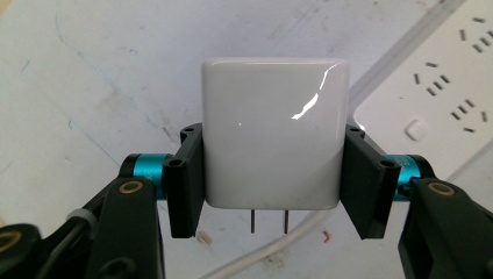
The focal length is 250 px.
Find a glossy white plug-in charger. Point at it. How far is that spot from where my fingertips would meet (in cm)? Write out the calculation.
Where the fingertips would meet: at (268, 156), depth ≈ 11.4 cm
Glossy white plug-in charger: at (274, 99), depth ≈ 8.4 cm
Forward = object depth - fingertip depth = 8.4 - 11.4 = -3.0 cm
Right of the fingertips ≈ 0.0 cm
Down from the fingertips ≈ -2.1 cm
Straight-line distance = sqrt(forward^2 + right^2 + down^2) = sqrt((-3.0)^2 + 0.0^2 + (-2.1)^2) = 3.7 cm
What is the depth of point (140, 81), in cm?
22.8
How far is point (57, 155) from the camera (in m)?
0.241
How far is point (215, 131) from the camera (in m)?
0.087
